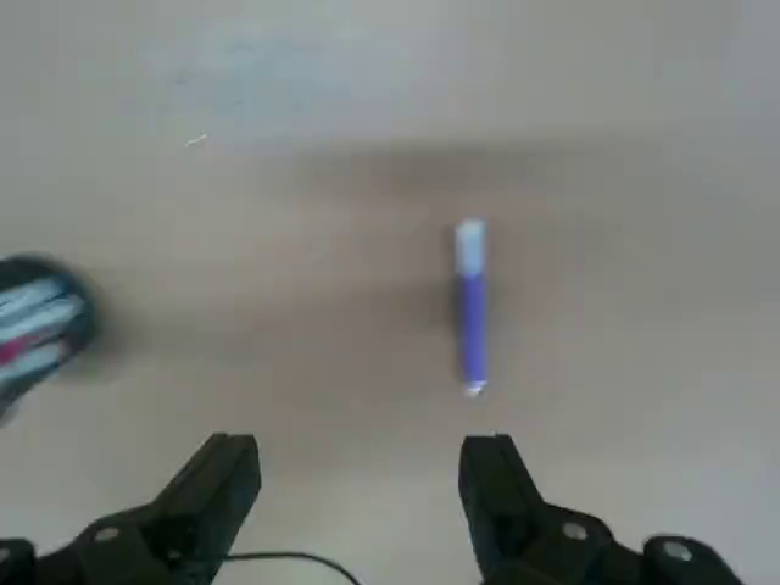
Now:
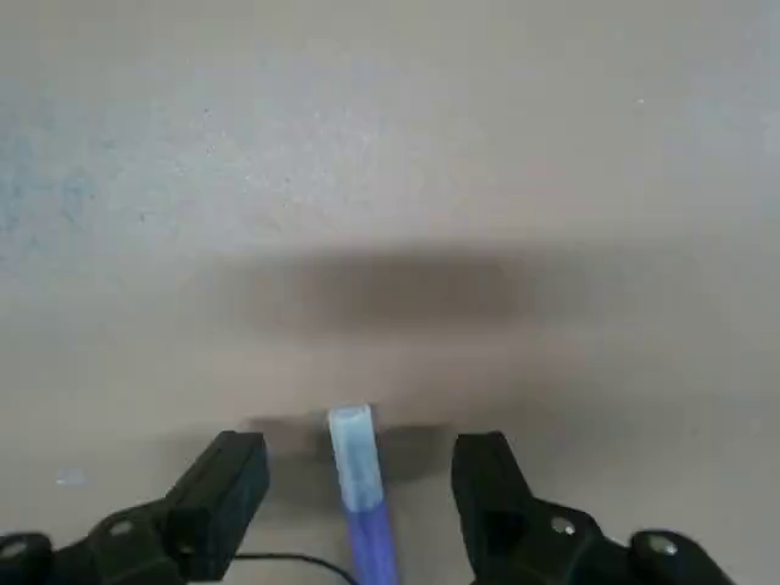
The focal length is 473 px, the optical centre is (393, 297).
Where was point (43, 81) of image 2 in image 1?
[327, 26]
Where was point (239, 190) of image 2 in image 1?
[429, 95]
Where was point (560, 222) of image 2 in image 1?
[600, 123]
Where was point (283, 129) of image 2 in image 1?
[457, 61]
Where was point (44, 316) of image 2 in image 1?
[315, 162]
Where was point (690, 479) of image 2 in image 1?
[647, 269]
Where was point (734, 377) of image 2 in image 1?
[680, 214]
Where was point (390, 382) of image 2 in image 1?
[497, 207]
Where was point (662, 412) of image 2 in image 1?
[638, 232]
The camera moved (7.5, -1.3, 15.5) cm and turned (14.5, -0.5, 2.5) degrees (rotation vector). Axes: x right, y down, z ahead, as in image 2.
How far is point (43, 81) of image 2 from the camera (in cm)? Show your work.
Match in image 1: (327, 26)
Lens distortion: small
Corrected for the turn = (327, 26) rotated by (-14.5, 0.5, -2.5) degrees = (329, 170)
Disparity in x = 329 − 43 = 286 px
Pixels from centre = 329 − 393 = -64 px
Depth = (focal length × move right − pixels from centre × move ahead) / disparity = (473 × 7.5 − (-64) × 15.5) / 286 = (3547.5 − (-992)) / 286 = 4539.5 / 286 = 15.9 cm
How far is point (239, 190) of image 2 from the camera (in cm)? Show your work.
Match in image 1: (429, 95)
Lens distortion: small
Corrected for the turn = (429, 95) rotated by (-14.5, 0.5, -2.5) degrees = (425, 224)
Disparity in x = 425 − 239 = 186 px
Pixels from centre = 425 − 393 = 32 px
Depth = (focal length × move right − pixels from centre × move ahead) / disparity = (473 × 7.5 − 32 × 15.5) / 186 = (3547.5 − 496) / 186 = 3051.5 / 186 = 16.4 cm
